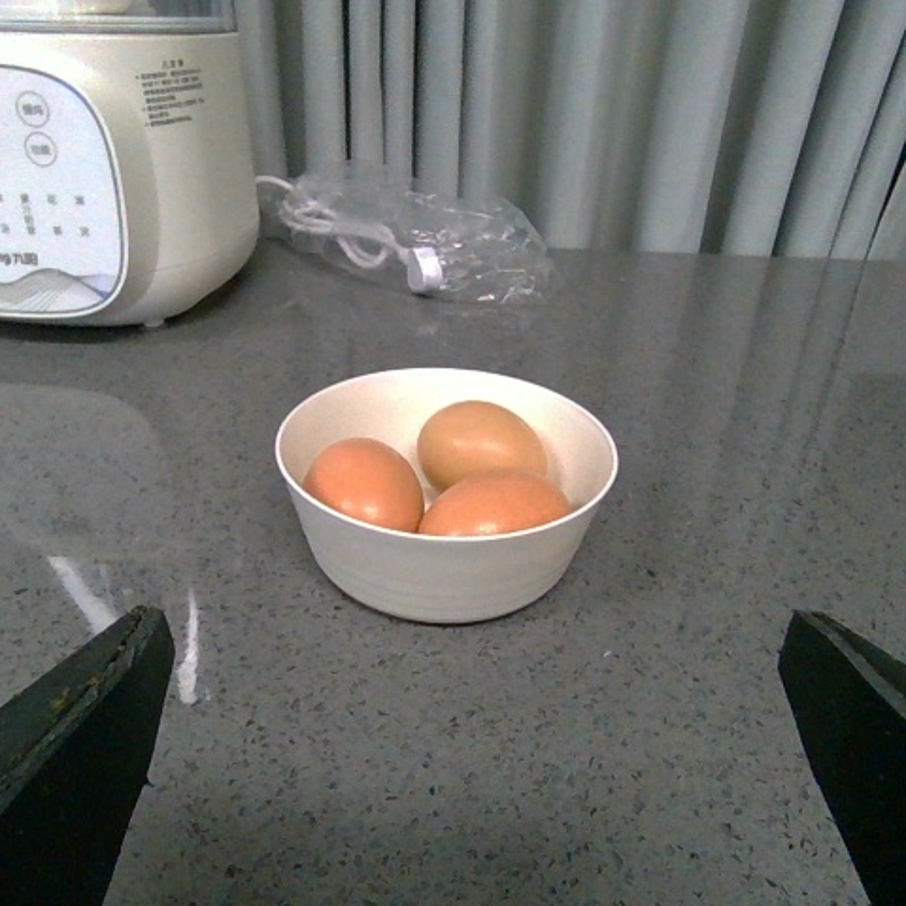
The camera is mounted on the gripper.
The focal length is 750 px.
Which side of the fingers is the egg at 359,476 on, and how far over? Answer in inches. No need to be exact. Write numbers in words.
left: one inch
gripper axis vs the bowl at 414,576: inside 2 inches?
no
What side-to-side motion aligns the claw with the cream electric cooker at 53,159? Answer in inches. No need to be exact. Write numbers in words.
left: eight inches
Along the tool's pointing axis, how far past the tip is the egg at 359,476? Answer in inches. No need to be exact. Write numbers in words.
six inches
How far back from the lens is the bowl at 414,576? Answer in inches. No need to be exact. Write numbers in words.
nine inches
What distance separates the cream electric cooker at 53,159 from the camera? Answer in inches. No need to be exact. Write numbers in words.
fifteen inches
